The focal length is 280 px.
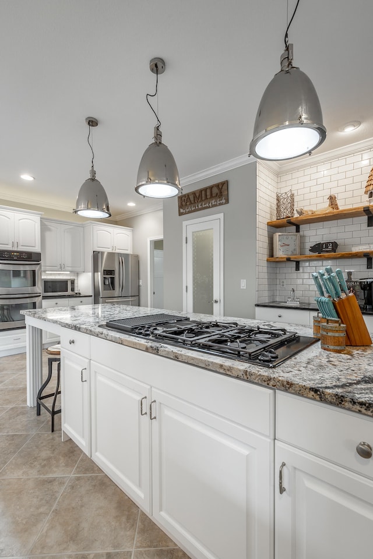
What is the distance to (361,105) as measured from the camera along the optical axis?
248 cm

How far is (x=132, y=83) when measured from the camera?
7.19ft

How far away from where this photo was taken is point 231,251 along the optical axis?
144 inches

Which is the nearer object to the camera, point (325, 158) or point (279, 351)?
point (279, 351)

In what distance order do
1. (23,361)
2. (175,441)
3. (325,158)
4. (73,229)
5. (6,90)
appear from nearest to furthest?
(175,441) < (6,90) < (325,158) < (23,361) < (73,229)

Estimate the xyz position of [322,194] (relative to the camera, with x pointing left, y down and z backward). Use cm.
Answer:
(-169, -106, -348)

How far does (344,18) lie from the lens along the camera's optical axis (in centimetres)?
167

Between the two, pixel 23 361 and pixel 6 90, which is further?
pixel 23 361

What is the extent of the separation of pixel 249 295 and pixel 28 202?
4467 mm

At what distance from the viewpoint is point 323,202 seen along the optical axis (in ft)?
11.4

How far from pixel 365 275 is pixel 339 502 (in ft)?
9.54

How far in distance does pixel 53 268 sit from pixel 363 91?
5085 millimetres

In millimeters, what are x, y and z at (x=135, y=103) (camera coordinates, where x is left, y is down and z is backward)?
(444, -1536, -2439)

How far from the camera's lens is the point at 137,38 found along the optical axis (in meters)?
1.79

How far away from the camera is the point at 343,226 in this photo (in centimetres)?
331

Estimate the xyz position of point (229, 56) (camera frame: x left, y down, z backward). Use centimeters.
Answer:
(-30, -156, -195)

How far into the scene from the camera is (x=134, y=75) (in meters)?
2.11

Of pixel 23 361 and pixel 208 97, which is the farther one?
pixel 23 361

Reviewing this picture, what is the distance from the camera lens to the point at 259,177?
3473mm

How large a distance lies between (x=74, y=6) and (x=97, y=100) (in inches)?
32.4

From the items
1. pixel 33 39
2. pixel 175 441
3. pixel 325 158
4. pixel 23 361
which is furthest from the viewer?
pixel 23 361

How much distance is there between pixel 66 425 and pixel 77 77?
102 inches

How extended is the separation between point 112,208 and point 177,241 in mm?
2335
